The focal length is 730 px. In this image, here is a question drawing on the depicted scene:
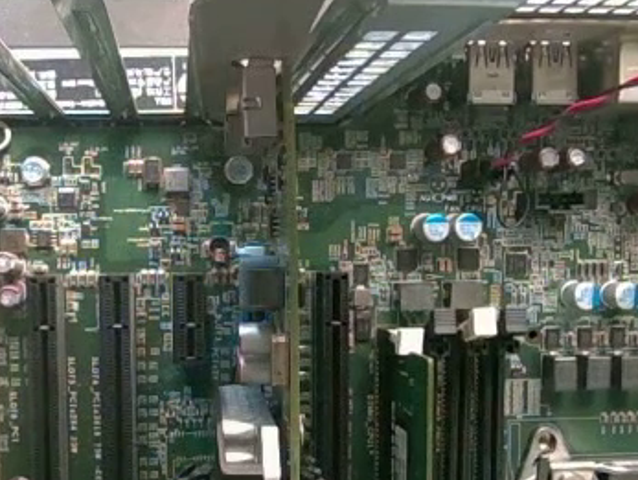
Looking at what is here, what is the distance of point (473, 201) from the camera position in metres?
0.224

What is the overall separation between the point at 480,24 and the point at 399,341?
0.333ft

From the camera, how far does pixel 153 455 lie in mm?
206

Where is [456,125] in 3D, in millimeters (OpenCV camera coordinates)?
(39, -33, 221)

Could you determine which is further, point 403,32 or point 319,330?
point 319,330

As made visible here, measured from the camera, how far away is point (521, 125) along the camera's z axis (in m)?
0.225

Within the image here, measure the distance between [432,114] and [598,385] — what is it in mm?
94

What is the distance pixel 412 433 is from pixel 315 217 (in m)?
0.066

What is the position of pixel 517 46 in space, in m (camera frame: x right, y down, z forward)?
(0.053, -0.052, 0.210)

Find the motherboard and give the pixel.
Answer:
(91, 234)

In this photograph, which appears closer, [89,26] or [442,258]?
[89,26]

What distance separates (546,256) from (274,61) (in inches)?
5.00

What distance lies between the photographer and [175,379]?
20.7 centimetres

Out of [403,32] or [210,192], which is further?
[210,192]

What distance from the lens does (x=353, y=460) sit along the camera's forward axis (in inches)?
8.51

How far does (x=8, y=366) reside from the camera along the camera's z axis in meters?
0.197

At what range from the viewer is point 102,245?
0.203 meters

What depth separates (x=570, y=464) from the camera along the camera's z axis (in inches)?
8.91
